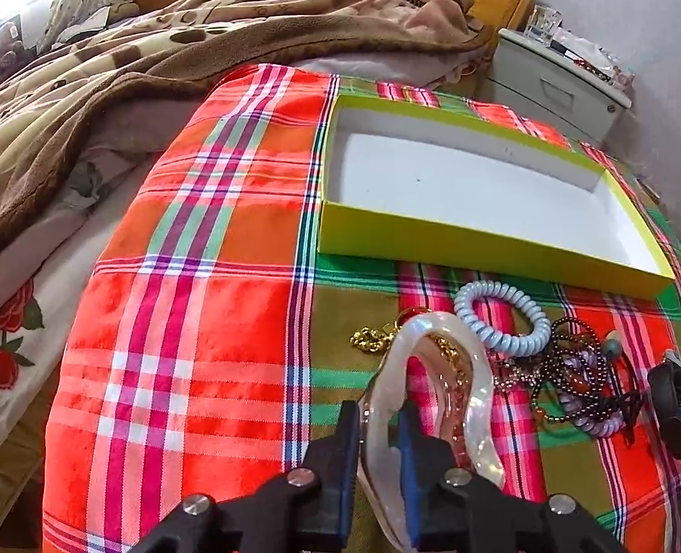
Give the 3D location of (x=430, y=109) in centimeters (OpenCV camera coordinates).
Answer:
(7.1, -14.4, 25.9)

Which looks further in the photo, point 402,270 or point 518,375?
point 402,270

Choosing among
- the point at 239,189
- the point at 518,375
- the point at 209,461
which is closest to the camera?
the point at 209,461

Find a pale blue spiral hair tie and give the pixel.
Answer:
(503, 318)

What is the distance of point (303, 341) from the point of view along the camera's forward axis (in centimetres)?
14.9

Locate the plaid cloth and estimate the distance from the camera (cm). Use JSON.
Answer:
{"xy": [188, 329], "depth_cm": 14.5}

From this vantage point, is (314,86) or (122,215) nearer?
(314,86)

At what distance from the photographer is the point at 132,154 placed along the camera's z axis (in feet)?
1.191

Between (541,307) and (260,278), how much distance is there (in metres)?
0.160

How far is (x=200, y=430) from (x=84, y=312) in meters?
0.095

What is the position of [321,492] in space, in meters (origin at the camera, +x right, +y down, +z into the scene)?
(-0.006, 0.050, 0.069)

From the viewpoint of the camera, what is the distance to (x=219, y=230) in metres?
0.185

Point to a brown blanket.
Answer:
(77, 106)

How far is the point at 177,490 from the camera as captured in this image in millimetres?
102

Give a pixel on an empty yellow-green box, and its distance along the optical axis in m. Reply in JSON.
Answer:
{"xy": [466, 248], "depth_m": 0.177}

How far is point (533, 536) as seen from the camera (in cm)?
4.9

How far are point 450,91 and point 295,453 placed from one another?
0.938 meters

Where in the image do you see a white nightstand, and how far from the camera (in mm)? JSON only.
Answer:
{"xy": [555, 84], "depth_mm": 680}

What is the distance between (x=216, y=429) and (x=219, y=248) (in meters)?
0.095

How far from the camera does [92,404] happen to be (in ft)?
0.382

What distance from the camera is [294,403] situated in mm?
131

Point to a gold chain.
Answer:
(369, 338)

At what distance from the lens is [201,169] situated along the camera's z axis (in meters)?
0.219
